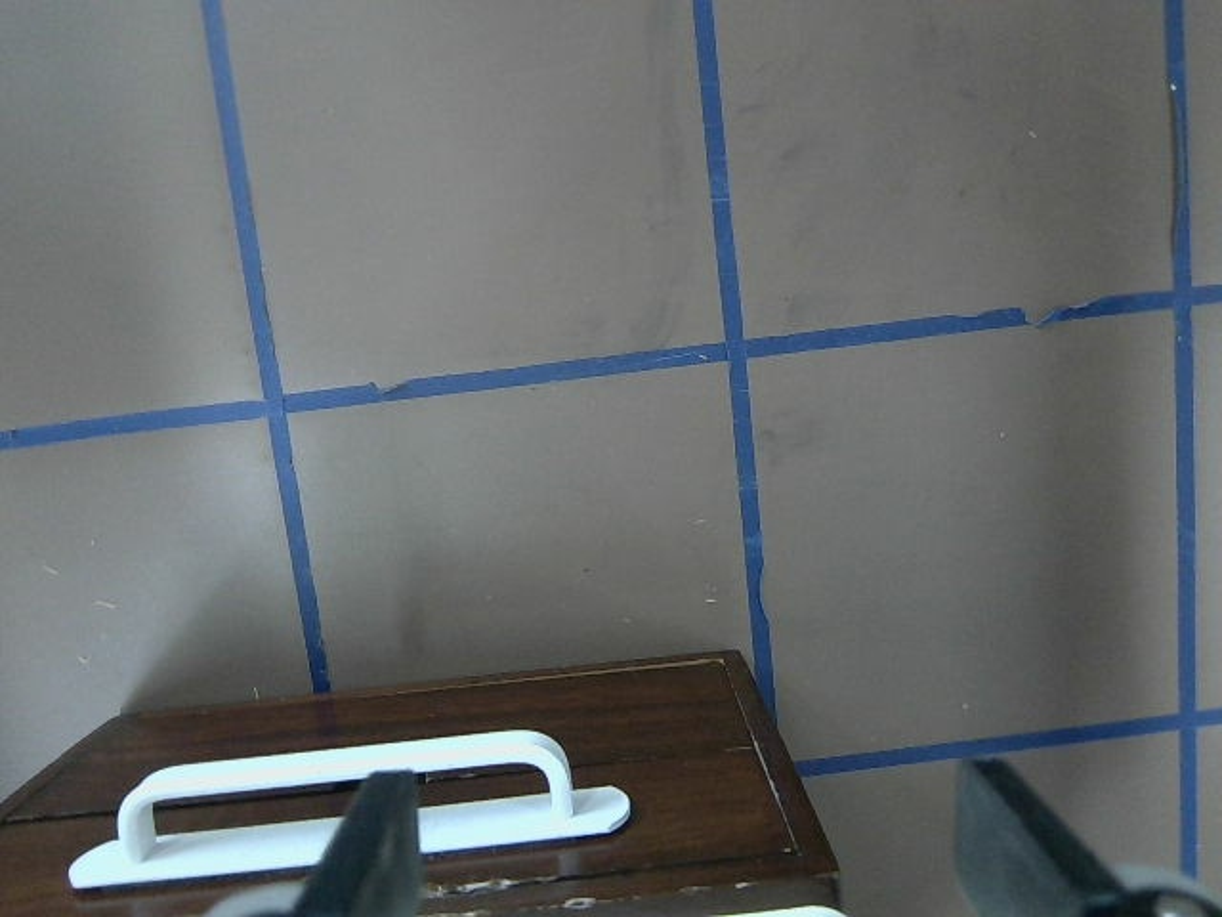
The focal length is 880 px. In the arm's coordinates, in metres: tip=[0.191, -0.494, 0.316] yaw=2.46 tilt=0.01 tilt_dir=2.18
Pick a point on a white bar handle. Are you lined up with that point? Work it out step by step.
White bar handle: pixel (516, 746)
Going straight down, the gripper lands at: (635, 511)
Offset right in the image ≈ -0.049 m
Offset up in the image ≈ -0.060 m
Image right, in the arm's axes = (cos(yaw), sin(yaw)) = (cos(2.46), sin(2.46)) = (-0.777, 0.630)
Image up, in the arm's axes = (-sin(yaw), cos(yaw)) = (-0.630, -0.777)
Move = offset right × image right + offset up × image up = -0.049 × (-0.777, 0.630) + (-0.060) × (-0.630, -0.777) = (0.076, 0.016) m
New position = tip + move = (0.191, -0.494) + (0.076, 0.016) = (0.267, -0.478) m
Length of the move = √(0.076² + 0.016²) = 0.078 m
Lined up (within 0.02 m)? 0.078 ≥ 0.02, so no
